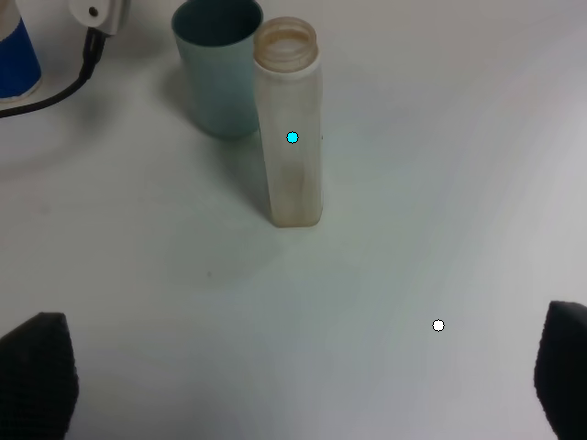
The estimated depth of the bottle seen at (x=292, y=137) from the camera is 340 millimeters.
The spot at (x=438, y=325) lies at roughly 360 millimeters from the camera.
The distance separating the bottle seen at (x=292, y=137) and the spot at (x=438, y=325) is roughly 152 millimeters.
